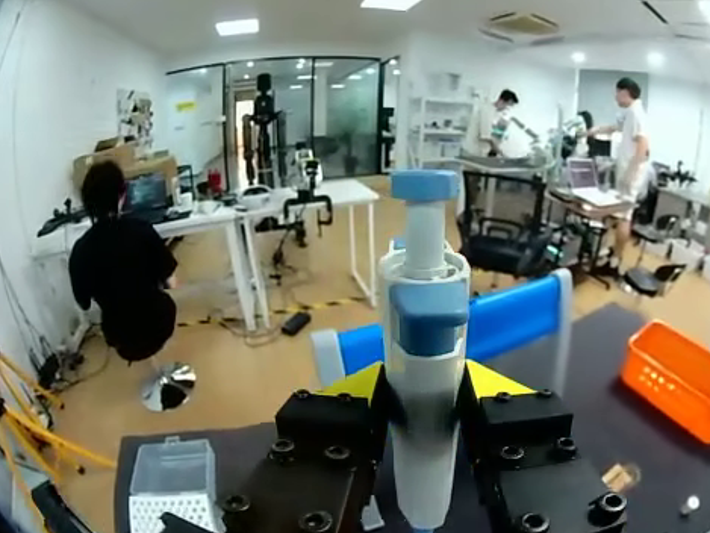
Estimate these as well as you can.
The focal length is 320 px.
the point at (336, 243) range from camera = 10 ft
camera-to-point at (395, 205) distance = 14 ft
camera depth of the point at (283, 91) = 16 ft
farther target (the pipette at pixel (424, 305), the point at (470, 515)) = the point at (470, 515)
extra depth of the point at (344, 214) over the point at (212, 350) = 7 ft
